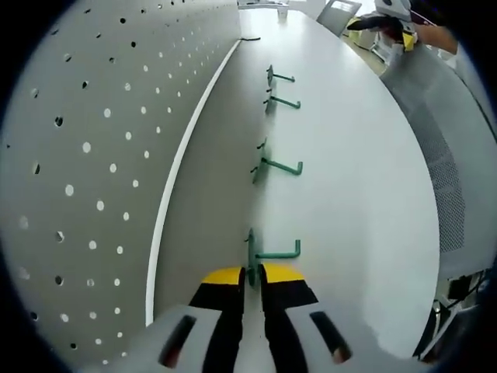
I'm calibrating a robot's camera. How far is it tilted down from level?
67 deg
